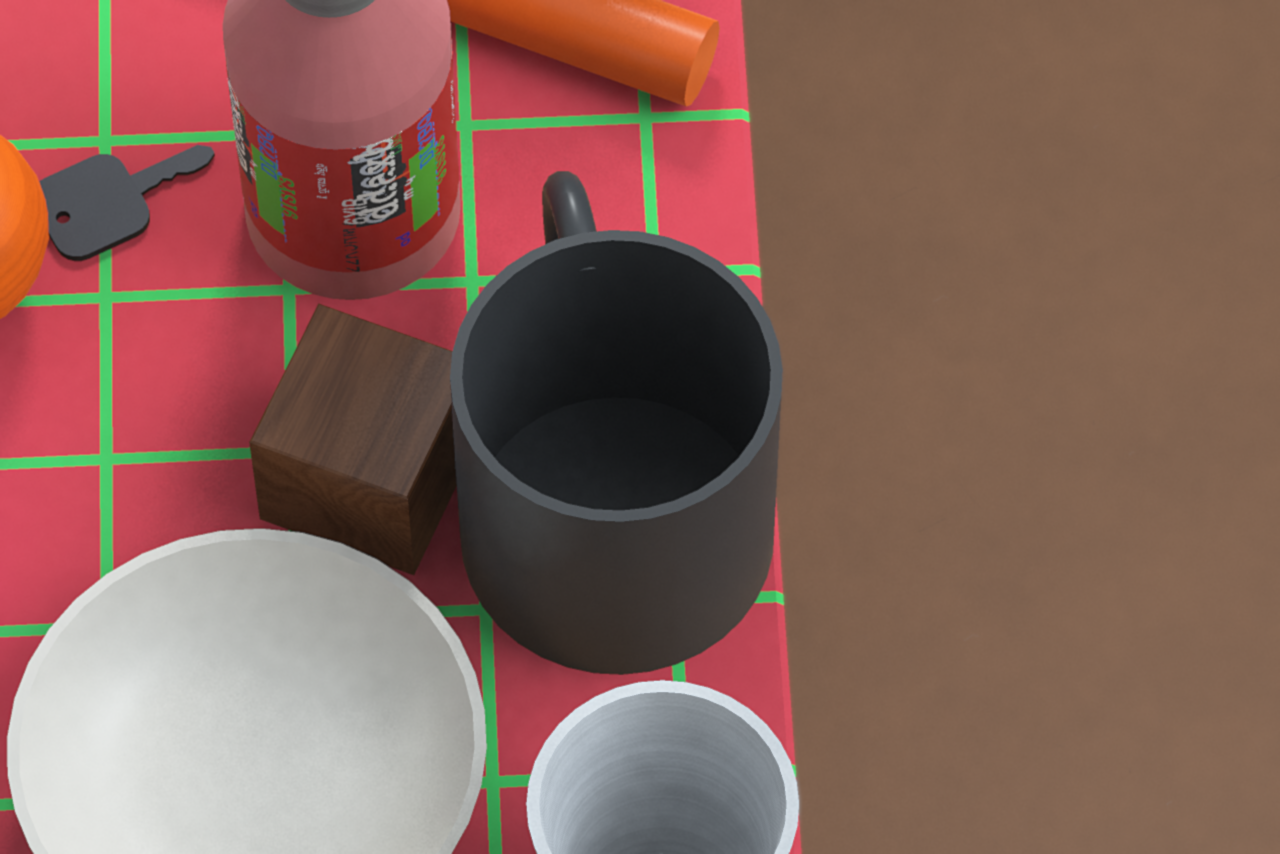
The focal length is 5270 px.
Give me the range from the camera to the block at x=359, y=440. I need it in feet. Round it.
about 4 ft
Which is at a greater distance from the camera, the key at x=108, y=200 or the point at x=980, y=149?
the point at x=980, y=149
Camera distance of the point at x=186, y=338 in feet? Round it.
about 5 ft
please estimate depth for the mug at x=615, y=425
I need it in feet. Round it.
about 5 ft
